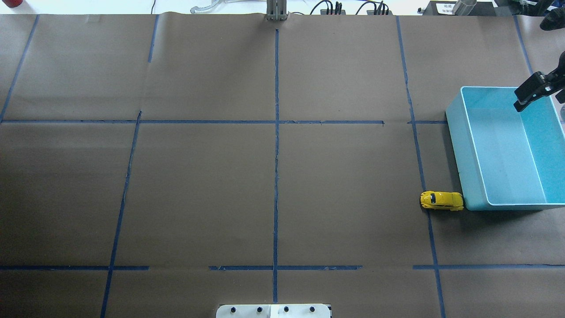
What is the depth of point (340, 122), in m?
0.900
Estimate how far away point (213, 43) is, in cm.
99.1
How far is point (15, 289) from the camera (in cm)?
73.1
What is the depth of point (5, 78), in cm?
93.5
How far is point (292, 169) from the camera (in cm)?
85.0
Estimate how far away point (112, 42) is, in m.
0.992
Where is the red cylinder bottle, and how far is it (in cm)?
(11, 3), 115.6 cm
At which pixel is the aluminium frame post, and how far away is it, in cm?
(276, 10), 99.2 cm
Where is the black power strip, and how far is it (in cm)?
(382, 10), 113.1 cm
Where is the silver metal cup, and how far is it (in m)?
(461, 7), 1.077 m
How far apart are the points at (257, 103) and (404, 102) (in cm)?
44.1
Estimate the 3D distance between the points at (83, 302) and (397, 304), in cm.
73.7
